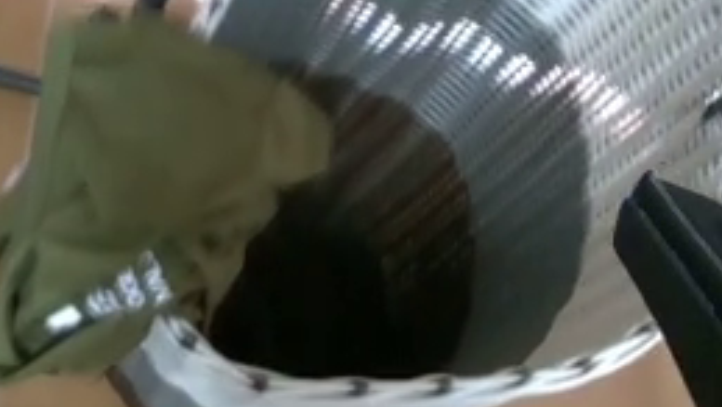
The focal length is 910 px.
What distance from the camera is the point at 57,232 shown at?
380 mm

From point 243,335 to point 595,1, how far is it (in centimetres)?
42.2

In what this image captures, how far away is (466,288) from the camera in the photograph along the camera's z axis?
0.827m

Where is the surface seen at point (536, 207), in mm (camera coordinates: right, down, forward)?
(146, 5, 797)

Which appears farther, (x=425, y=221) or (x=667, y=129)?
(x=425, y=221)

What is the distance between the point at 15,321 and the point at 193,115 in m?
0.125

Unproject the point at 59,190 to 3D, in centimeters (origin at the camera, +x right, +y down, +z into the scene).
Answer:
(-12.8, -0.5, 37.8)

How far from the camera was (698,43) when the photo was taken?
0.700 metres

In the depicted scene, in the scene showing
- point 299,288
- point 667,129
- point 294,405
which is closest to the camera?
point 294,405

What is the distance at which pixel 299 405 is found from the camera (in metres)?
0.449

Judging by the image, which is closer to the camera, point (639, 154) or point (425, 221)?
point (639, 154)

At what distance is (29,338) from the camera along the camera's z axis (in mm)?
395

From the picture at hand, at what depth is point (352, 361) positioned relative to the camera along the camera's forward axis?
2.878 feet

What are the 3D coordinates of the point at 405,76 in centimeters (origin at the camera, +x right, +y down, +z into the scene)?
(4.0, -11.8, 87.6)

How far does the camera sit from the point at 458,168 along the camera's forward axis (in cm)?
90.1

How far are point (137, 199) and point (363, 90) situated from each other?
1.719ft

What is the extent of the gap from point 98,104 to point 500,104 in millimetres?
538

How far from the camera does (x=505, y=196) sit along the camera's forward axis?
2.753 feet

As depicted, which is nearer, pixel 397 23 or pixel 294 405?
pixel 294 405

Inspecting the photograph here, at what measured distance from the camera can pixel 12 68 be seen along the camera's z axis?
2.897 feet

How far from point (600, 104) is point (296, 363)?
0.353m

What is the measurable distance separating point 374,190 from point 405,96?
0.108m

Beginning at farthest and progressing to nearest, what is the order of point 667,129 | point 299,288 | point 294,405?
point 299,288 → point 667,129 → point 294,405
